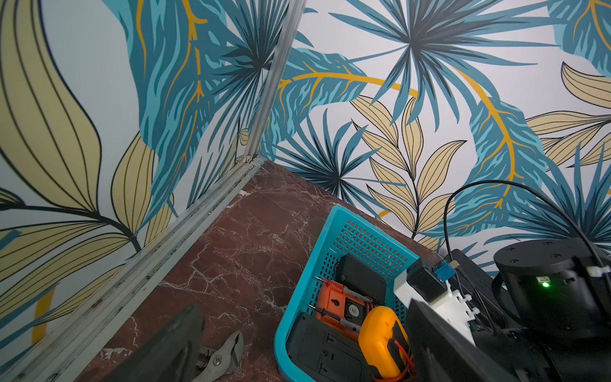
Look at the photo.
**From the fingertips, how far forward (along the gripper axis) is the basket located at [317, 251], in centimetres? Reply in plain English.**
Projected onto the approach axis, the distance from the fingertips to the basket located at [317, 251] comes to 23.0 centimetres.

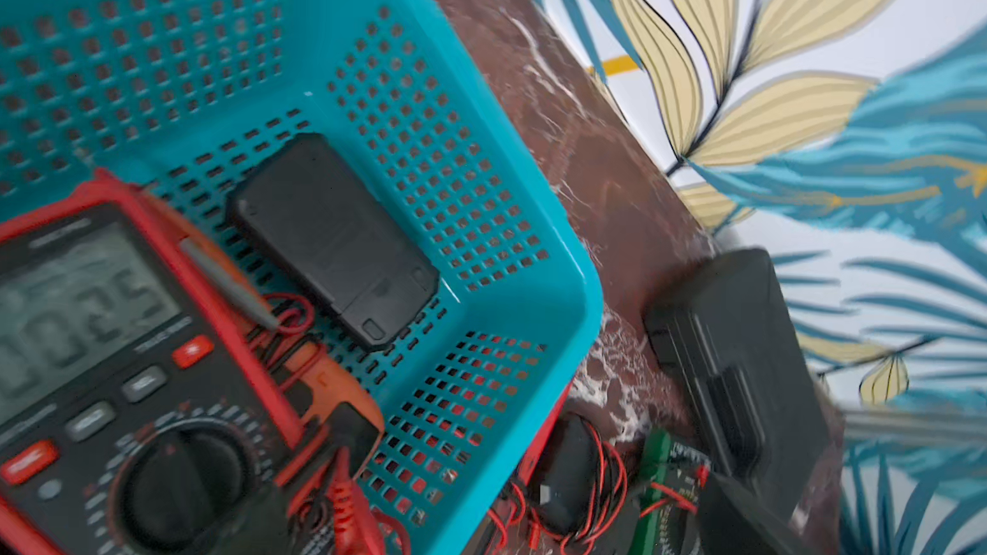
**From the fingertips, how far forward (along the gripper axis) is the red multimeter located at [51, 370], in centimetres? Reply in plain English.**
Projected onto the approach axis, the distance from the fingertips to the red multimeter located at [51, 370] comes to 4.2 centimetres.

